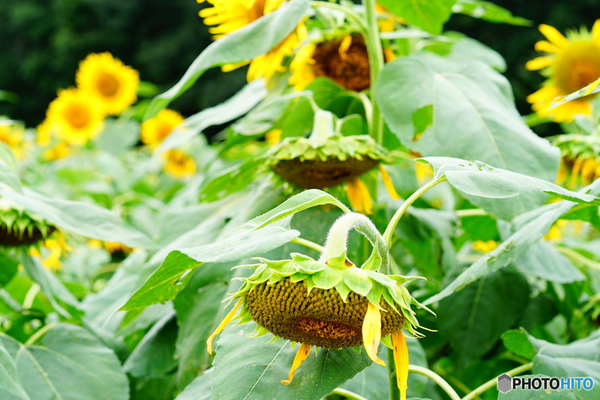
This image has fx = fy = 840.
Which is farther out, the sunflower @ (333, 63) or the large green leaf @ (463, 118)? The sunflower
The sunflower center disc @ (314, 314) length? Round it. ~6 in
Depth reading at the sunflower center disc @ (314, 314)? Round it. ~30 in
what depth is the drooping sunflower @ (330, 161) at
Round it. ~42 in
